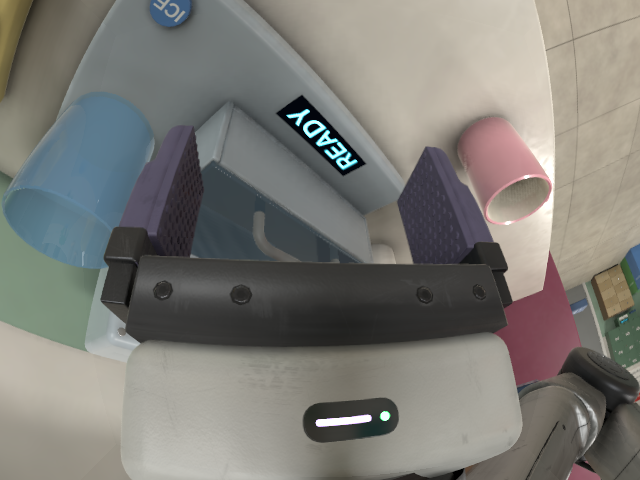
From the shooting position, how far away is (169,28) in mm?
155

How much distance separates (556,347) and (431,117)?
3.375 feet

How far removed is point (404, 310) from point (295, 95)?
0.667ft

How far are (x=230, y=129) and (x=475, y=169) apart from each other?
23.0cm

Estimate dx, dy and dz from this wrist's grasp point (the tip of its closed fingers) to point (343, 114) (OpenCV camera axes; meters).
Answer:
(0.025, -0.075, 0.114)

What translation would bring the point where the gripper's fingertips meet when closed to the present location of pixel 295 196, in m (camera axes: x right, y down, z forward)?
(-0.015, -0.003, 0.117)

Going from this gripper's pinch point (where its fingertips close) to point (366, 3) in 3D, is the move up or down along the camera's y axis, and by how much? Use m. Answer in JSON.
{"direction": "up", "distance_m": 0.147}

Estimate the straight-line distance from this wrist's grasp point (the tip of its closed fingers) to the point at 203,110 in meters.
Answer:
0.150

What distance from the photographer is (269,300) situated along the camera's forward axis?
0.063m

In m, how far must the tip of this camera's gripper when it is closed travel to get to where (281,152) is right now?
0.135

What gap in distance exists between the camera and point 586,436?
121 millimetres

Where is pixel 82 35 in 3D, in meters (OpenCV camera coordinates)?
(-0.202, -0.174, 0.157)

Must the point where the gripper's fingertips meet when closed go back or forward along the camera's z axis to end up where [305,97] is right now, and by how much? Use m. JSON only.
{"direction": "forward", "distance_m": 0.093}

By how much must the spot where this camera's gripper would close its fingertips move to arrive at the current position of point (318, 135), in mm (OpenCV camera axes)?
(3, -59, 126)

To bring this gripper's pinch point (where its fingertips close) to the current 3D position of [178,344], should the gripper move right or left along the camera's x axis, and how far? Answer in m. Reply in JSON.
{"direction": "left", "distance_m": 0.025}

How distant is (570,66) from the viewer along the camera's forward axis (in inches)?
35.87

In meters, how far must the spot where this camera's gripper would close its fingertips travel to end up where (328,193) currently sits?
0.173

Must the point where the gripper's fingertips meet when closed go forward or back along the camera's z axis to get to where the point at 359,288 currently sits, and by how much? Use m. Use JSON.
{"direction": "back", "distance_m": 0.059}

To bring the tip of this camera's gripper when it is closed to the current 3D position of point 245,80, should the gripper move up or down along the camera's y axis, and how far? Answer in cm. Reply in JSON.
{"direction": "up", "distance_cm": 8.9}

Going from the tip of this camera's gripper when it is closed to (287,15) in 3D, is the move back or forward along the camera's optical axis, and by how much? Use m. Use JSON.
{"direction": "forward", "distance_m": 0.057}
